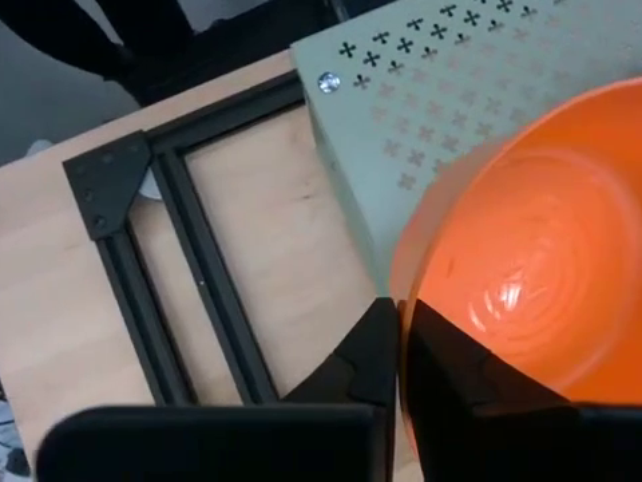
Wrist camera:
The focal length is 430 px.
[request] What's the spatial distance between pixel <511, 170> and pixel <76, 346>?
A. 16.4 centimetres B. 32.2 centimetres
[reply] B. 32.2 centimetres
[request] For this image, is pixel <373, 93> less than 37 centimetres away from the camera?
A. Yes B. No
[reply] A. Yes
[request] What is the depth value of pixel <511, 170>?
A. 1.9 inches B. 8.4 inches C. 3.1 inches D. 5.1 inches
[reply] D. 5.1 inches
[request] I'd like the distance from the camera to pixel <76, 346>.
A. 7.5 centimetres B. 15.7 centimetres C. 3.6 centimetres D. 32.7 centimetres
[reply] D. 32.7 centimetres
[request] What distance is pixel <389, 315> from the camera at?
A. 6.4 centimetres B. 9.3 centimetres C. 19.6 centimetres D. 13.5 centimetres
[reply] B. 9.3 centimetres
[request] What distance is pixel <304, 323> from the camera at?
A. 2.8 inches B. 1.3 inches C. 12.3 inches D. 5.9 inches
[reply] C. 12.3 inches
